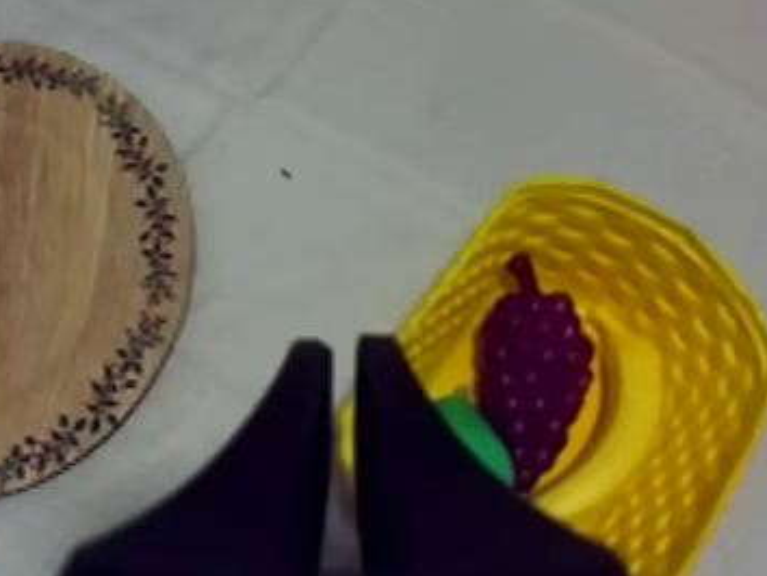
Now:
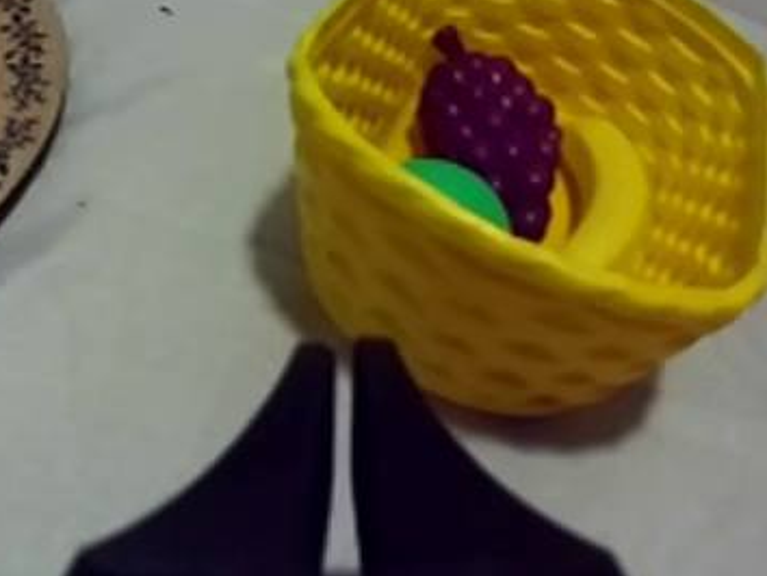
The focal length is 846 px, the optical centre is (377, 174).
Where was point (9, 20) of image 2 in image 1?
[144, 193]
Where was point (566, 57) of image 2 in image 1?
[627, 280]
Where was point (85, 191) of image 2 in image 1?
[203, 379]
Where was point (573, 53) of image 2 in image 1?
[632, 280]
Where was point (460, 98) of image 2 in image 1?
[510, 343]
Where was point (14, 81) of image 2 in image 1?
[147, 270]
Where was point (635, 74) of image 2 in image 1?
[682, 312]
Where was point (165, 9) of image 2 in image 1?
[286, 172]
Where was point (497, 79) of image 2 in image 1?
[546, 327]
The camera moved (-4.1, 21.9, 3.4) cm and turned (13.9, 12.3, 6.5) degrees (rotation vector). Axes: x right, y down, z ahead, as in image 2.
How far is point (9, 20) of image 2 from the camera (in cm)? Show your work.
In image 1: (144, 193)
Lens distortion: too large to triangulate
Estimated depth ~ 38.8 cm
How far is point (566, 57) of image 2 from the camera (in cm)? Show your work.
In image 1: (627, 280)
Lens distortion: too large to triangulate
Estimated depth ~ 41.5 cm
